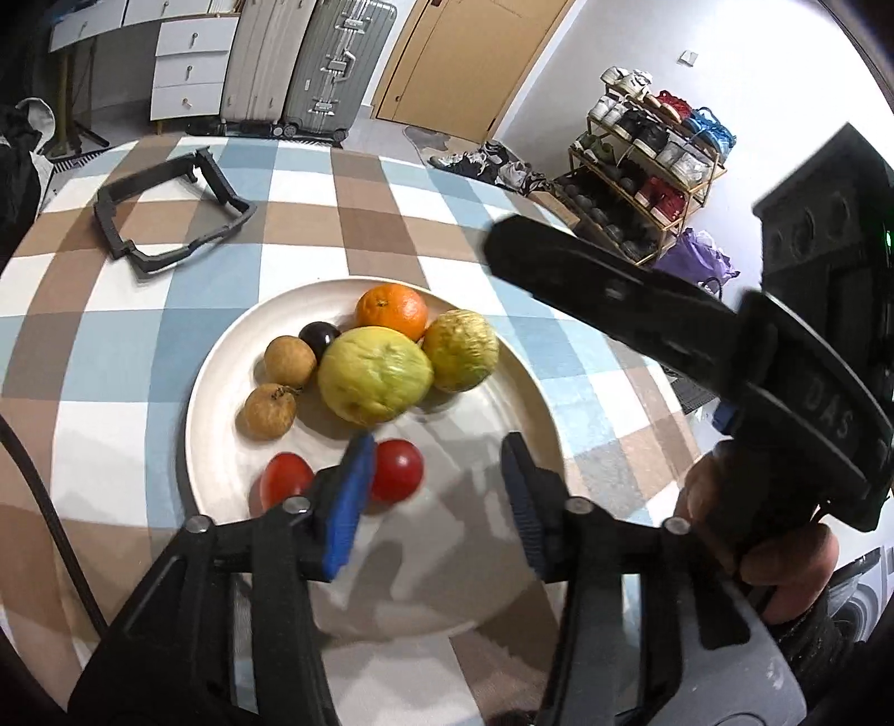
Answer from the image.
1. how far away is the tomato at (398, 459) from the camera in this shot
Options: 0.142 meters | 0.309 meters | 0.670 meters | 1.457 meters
0.142 meters
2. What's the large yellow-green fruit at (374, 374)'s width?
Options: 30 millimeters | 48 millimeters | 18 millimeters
48 millimeters
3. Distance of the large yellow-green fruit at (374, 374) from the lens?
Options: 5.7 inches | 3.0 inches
5.7 inches
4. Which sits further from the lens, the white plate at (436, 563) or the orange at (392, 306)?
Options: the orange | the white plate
the orange
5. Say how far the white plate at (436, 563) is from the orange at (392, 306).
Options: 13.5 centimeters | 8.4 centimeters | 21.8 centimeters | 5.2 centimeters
13.5 centimeters
